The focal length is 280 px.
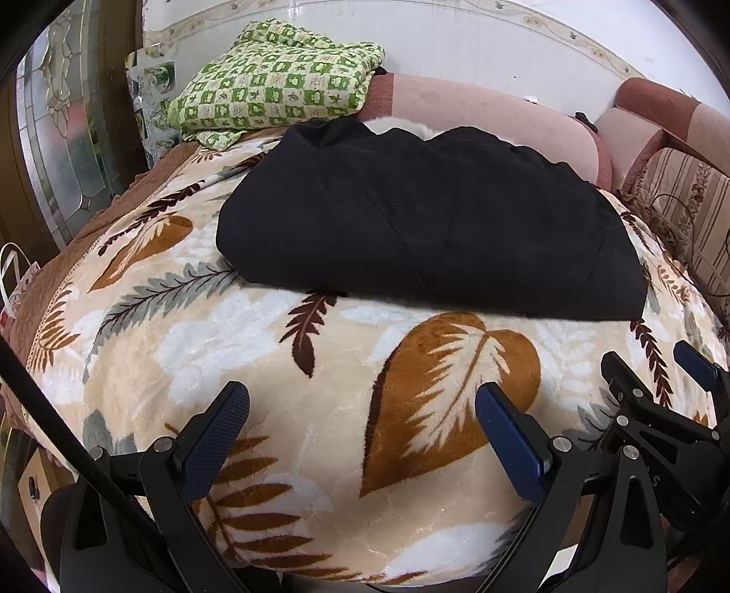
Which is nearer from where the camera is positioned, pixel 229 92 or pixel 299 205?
pixel 299 205

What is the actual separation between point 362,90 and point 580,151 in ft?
2.066

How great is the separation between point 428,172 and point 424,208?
42 millimetres

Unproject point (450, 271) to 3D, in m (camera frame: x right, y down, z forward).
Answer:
(0.062, -0.024, 0.196)

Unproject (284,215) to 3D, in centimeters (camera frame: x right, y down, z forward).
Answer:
(-6.2, -6.9, 20.4)

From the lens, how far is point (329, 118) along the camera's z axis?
0.540 metres

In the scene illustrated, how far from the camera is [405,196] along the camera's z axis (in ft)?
0.655

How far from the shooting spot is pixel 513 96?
0.566 m

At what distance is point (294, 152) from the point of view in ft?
0.748

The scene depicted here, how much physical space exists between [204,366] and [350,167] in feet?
0.639

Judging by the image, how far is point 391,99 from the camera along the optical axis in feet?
1.809

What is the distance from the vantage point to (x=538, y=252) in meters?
0.191

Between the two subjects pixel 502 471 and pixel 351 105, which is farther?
pixel 351 105

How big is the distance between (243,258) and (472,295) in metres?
0.187

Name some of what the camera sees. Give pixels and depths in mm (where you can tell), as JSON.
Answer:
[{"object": "glass-panelled door", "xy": [59, 151]}, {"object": "green checked folded cloth", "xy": [274, 87], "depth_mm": 458}, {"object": "large black garment", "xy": [424, 228], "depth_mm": 191}, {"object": "leaf-patterned blanket", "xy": [320, 388], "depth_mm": 176}]

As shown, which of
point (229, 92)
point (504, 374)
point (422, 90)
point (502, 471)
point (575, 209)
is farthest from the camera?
point (422, 90)

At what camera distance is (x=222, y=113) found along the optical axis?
497 mm

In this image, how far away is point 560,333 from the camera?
221 millimetres
